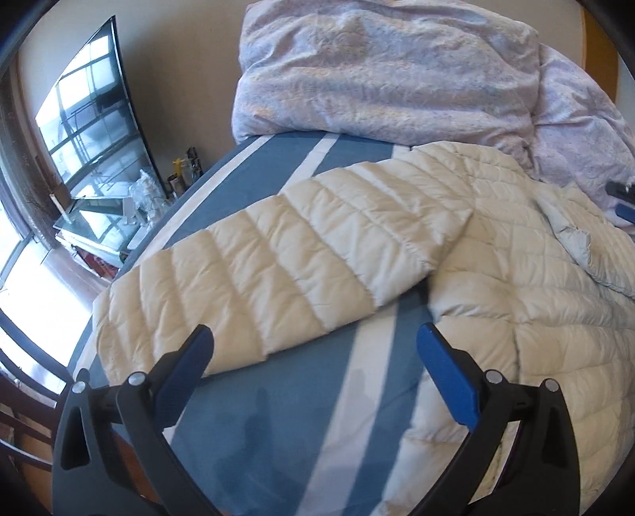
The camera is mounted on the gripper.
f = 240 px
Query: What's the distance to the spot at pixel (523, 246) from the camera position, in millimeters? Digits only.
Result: 192
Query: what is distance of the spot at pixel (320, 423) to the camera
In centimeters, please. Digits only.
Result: 13.3
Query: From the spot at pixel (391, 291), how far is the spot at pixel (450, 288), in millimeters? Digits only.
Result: 48
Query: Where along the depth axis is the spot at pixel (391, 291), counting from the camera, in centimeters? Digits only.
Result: 17.2
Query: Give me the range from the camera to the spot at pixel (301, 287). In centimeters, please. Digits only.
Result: 19.0
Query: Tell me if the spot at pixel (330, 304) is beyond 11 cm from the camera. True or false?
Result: True
